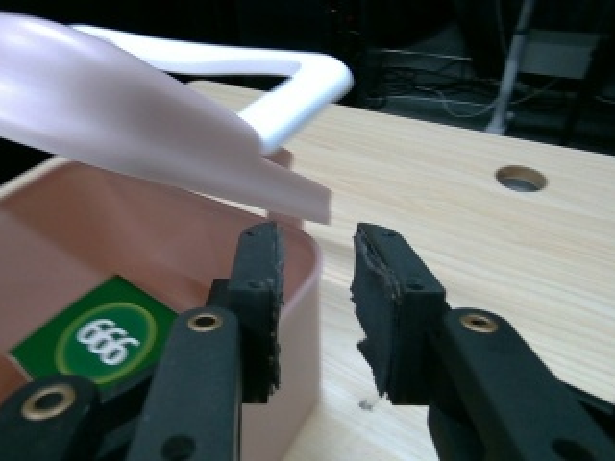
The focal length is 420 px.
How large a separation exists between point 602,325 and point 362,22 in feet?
6.108

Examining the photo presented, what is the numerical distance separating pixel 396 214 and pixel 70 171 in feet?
0.961

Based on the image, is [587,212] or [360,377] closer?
[360,377]

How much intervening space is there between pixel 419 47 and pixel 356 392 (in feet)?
7.556

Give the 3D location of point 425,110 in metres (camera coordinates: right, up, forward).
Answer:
(0.533, 0.547, 1.934)

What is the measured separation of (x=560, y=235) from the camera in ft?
1.278

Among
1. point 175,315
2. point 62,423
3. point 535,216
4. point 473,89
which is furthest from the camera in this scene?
point 473,89

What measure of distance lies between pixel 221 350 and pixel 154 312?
0.198 m

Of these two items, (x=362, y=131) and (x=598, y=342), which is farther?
(x=362, y=131)

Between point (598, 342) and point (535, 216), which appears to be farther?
point (535, 216)

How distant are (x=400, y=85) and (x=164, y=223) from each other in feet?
6.880

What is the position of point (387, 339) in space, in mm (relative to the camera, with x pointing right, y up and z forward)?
(14, -20, 78)

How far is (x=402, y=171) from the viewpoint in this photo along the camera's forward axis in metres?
0.479

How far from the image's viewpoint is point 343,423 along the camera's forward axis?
0.269 metres

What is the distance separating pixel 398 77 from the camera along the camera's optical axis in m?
2.234

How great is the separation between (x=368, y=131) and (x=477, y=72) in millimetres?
1777

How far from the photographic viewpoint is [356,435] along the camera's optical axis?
0.865ft

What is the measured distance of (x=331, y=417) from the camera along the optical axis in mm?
272

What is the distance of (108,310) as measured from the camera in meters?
0.244

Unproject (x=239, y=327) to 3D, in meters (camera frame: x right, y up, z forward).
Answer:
(-0.012, -0.017, 0.071)

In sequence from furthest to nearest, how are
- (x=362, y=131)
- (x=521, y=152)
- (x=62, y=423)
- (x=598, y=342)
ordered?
(x=362, y=131), (x=521, y=152), (x=598, y=342), (x=62, y=423)

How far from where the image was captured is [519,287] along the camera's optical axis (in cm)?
34.7

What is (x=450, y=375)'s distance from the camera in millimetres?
65
